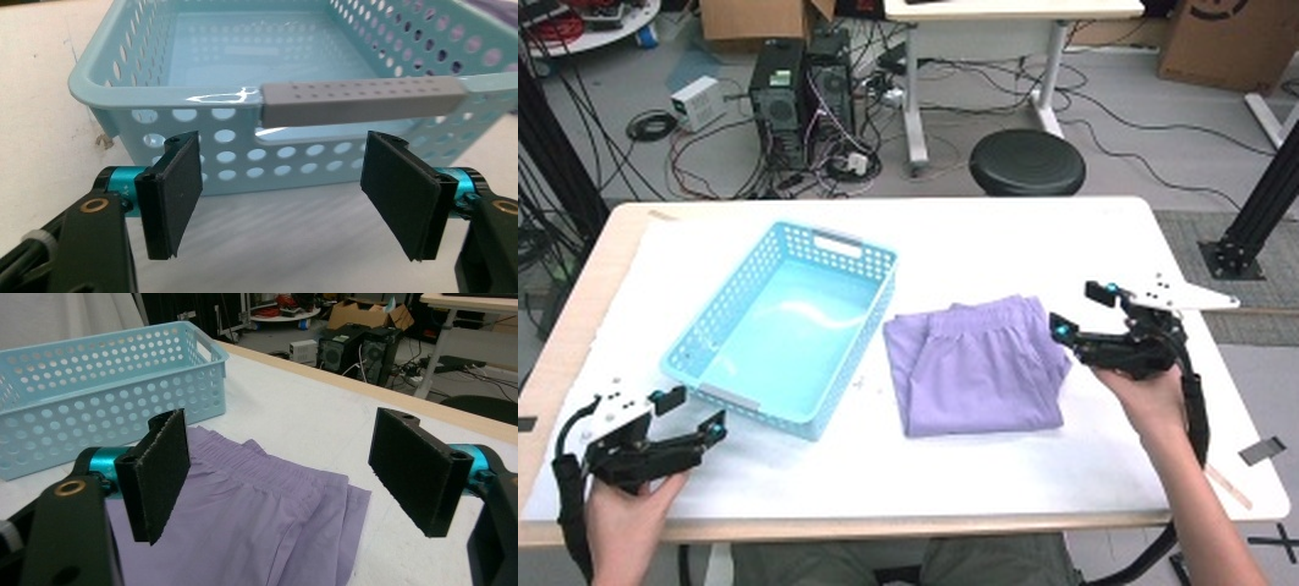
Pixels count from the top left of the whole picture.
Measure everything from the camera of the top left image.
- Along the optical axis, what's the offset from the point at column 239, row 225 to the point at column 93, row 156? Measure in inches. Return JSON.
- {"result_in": 1.1}
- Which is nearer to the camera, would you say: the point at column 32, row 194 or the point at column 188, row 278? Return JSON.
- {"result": "point at column 188, row 278"}
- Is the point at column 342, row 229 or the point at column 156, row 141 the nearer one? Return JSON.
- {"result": "point at column 156, row 141"}
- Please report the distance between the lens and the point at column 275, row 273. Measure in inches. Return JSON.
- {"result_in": 5.4}
